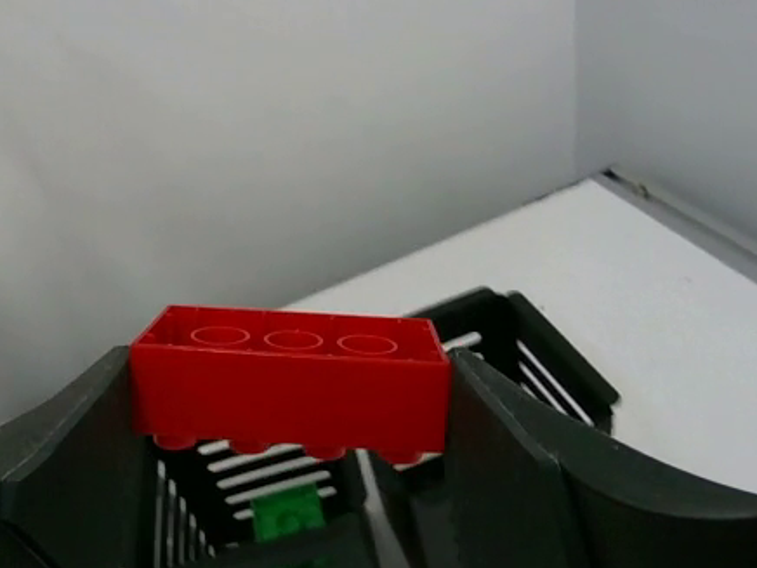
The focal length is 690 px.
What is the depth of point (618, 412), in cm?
34.9
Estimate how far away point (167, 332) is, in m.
0.15
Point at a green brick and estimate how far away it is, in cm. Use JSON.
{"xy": [289, 516], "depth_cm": 30.6}
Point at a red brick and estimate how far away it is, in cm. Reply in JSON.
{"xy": [292, 374], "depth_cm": 13.2}
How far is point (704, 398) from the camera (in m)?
0.34
